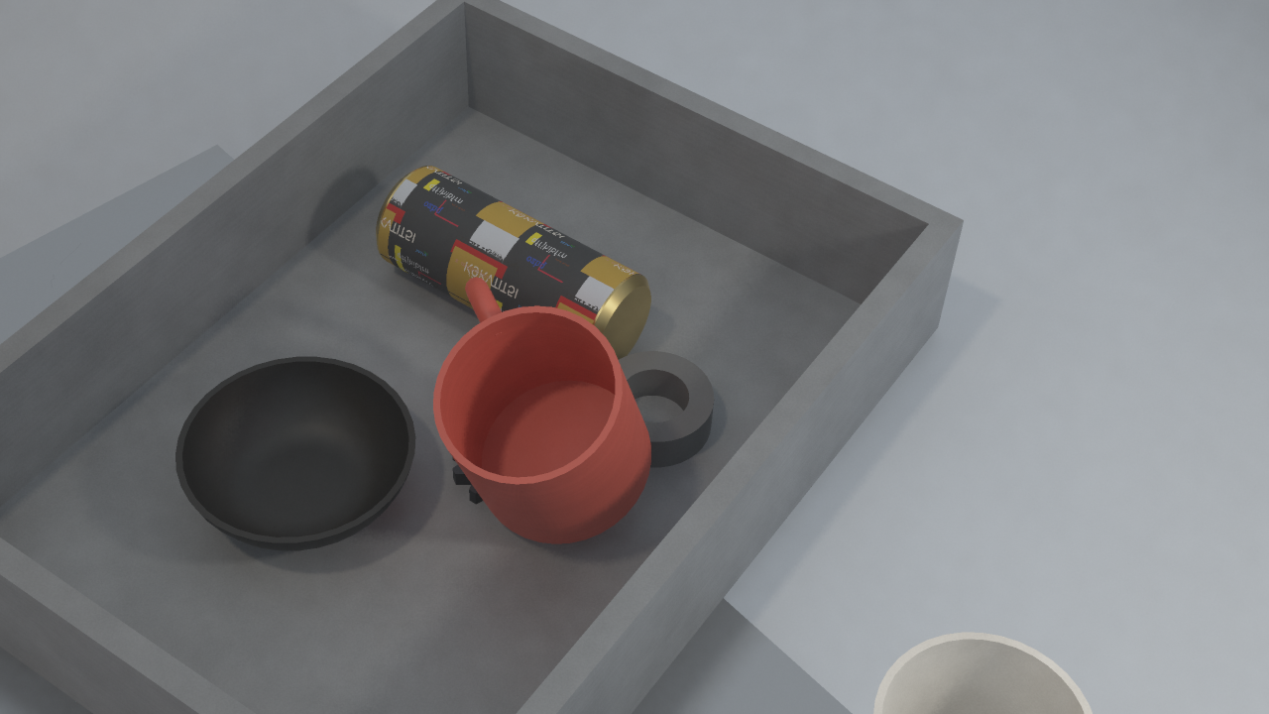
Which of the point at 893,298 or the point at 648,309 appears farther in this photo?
the point at 648,309

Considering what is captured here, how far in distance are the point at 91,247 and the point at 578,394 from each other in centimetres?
28.0

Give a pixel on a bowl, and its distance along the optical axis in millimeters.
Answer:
(295,452), 828 millimeters

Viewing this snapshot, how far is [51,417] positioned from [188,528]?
0.080 m

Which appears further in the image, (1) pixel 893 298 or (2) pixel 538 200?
(2) pixel 538 200

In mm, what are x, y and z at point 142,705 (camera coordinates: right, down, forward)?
(-190, 135, 697)

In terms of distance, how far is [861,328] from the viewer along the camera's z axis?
2.623 feet

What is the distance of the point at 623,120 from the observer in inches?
36.49

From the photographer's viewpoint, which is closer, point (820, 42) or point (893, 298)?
point (893, 298)

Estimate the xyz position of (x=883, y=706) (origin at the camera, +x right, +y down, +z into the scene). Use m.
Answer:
(0.089, 0.125, 0.647)

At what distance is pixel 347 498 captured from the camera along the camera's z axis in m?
0.812

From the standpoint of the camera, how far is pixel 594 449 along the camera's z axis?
0.729 meters

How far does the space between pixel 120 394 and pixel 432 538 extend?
16.9 centimetres

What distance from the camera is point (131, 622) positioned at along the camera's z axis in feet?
2.527

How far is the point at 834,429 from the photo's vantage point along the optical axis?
0.822 m

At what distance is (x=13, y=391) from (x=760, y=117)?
43.5 centimetres

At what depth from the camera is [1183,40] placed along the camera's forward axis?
1.066 metres

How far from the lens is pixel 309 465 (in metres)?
0.824
